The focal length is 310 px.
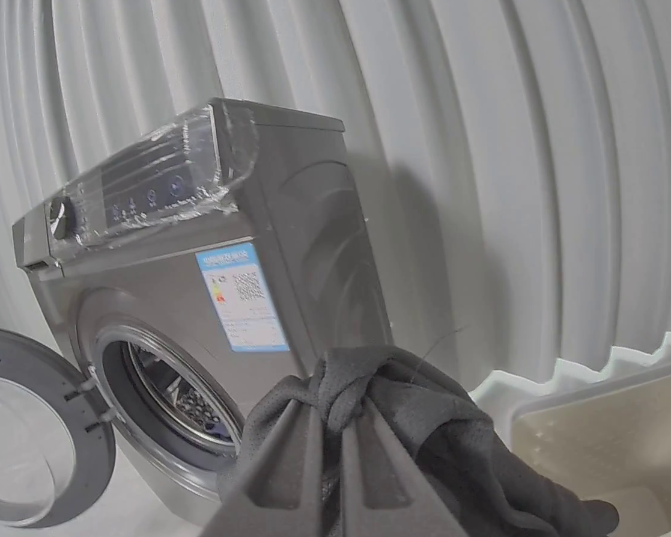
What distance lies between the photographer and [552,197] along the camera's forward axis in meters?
0.65

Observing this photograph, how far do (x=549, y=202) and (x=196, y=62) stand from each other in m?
1.03

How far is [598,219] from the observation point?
630 mm

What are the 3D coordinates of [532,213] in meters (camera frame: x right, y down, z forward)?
(0.479, -0.121, 0.677)

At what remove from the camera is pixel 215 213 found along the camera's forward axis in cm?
25.9

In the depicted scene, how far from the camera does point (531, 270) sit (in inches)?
29.11

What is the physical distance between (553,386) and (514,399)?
126mm

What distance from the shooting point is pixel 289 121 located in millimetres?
343

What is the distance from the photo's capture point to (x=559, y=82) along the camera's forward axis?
0.54 metres

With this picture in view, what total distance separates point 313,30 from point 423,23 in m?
0.27

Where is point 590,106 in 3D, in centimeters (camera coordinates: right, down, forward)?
(58.9, -34.5, 52.9)

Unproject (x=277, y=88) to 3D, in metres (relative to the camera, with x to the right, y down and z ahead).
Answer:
(-0.150, -0.465, 0.720)

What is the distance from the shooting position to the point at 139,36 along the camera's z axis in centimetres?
74.0

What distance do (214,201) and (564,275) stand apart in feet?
2.83

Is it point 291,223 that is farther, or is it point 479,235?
point 479,235

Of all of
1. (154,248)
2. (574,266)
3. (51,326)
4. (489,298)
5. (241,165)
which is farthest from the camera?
(489,298)

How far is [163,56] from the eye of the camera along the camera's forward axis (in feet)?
2.48

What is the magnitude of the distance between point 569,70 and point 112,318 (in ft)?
3.31

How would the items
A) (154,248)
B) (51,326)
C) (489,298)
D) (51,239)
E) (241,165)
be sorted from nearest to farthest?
(241,165) → (154,248) → (51,239) → (51,326) → (489,298)

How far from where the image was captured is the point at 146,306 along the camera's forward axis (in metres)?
0.36

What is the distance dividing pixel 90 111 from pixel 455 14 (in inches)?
48.59

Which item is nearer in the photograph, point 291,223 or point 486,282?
point 291,223

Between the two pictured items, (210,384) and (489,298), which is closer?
(210,384)
